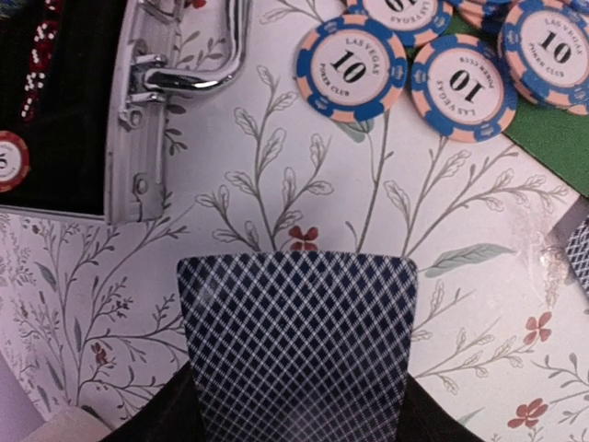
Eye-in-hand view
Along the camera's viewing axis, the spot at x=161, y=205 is 0.130 metres out.
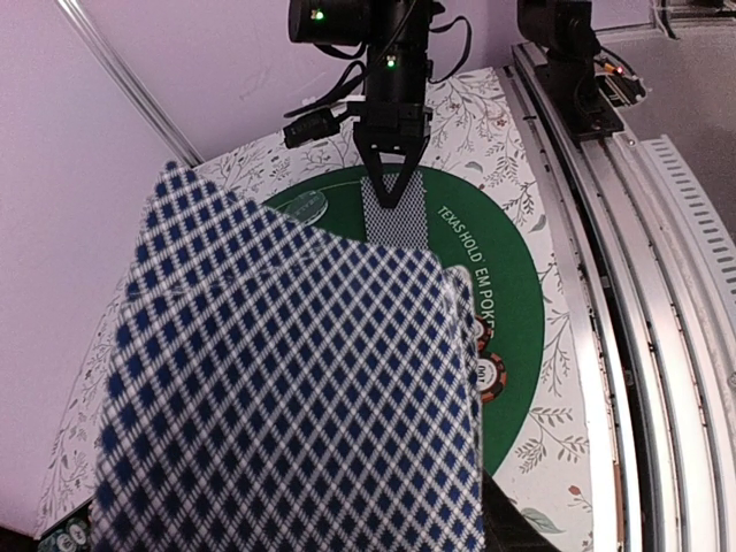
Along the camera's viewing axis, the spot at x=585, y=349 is 0.273 metres out.
